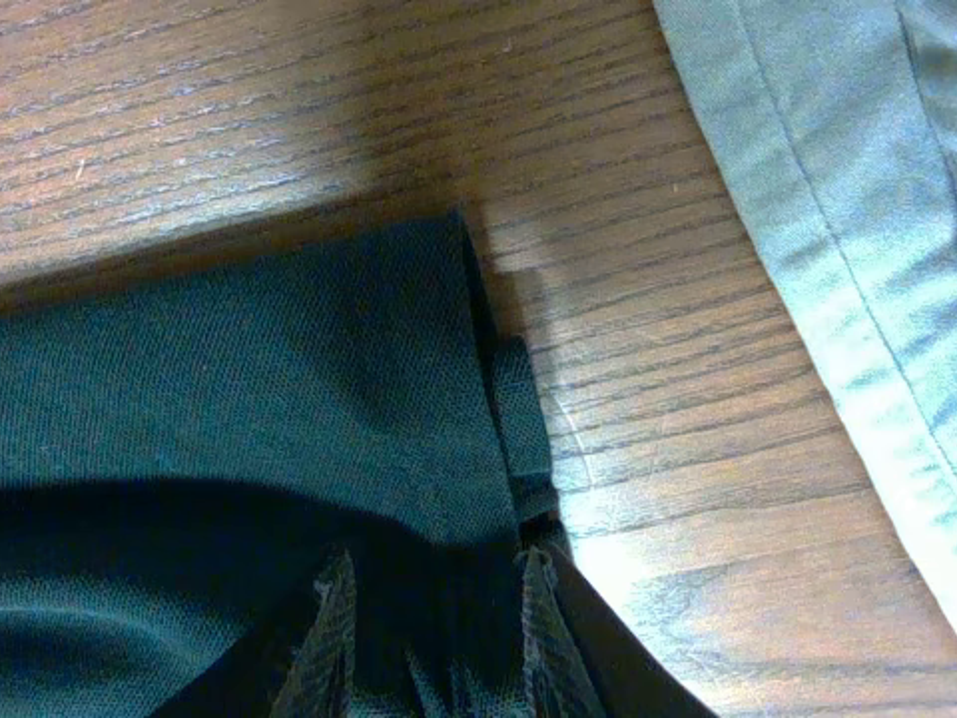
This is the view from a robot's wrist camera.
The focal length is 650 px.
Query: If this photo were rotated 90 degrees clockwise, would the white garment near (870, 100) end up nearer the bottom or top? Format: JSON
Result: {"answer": "bottom"}
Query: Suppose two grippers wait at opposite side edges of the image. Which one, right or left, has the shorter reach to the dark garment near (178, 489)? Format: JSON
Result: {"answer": "left"}
